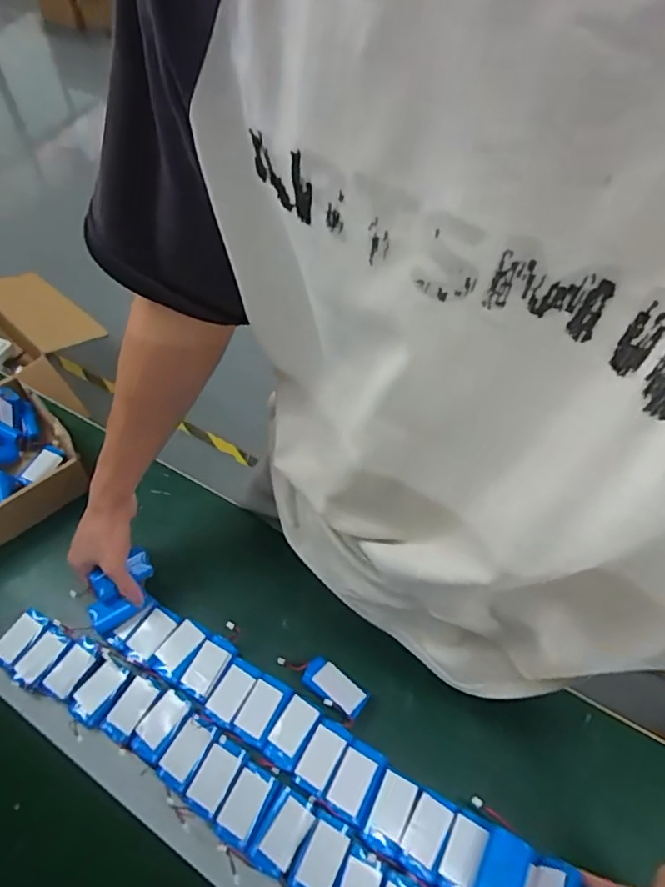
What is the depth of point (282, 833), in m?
0.515
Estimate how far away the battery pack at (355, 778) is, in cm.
53.8
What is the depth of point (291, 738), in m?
0.564
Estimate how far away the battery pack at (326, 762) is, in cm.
55.2
